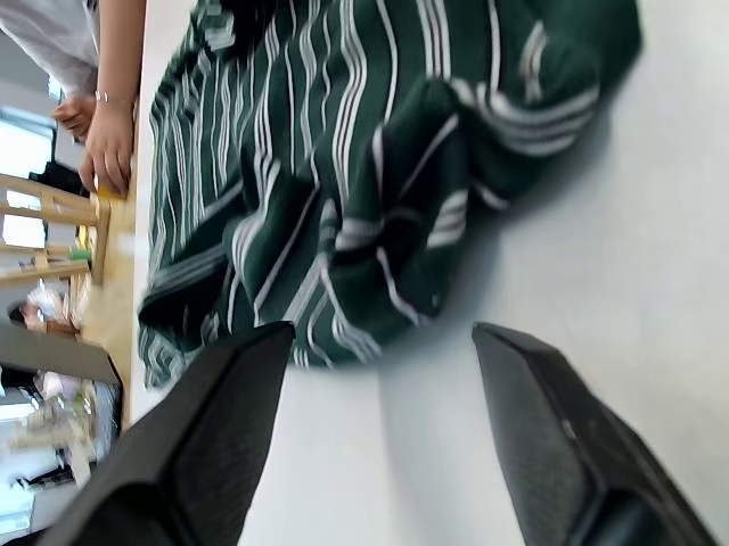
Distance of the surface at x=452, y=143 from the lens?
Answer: Maybe 8.8 centimeters.
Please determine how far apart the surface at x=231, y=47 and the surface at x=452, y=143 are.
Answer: Roughly 22.0 centimeters in a straight line.
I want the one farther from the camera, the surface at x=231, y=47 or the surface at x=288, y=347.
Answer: The surface at x=231, y=47 is more distant.
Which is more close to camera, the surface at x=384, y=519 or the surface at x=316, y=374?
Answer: The surface at x=384, y=519 is in front.
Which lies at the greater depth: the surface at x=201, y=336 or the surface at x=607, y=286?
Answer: The surface at x=201, y=336 sits farther back.
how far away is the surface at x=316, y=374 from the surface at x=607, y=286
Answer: 10.8 centimeters or so.
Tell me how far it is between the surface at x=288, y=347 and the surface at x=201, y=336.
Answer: They're about 13.1 centimeters apart.
